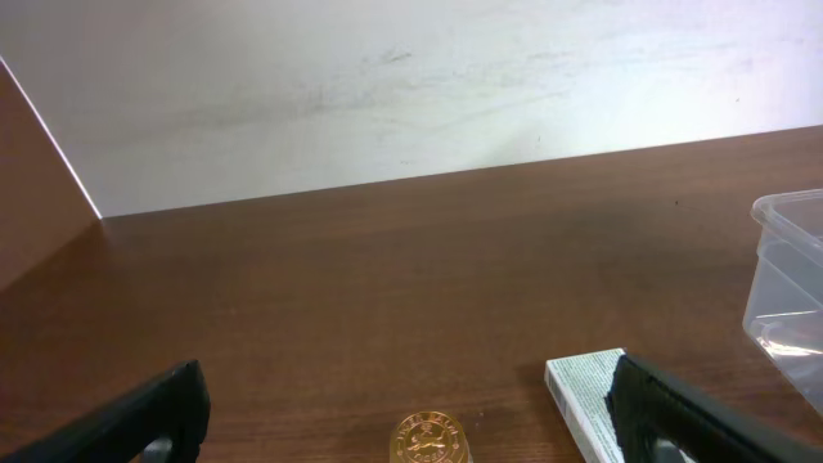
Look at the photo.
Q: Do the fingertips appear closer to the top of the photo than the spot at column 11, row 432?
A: yes
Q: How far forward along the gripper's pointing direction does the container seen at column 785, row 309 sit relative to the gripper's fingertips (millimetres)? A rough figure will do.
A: around 138 millimeters
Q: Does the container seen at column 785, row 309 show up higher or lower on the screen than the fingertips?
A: higher
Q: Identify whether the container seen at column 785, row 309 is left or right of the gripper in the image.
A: right
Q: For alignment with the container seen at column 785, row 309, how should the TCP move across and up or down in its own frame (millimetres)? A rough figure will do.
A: right by 230 millimeters / down by 82 millimeters
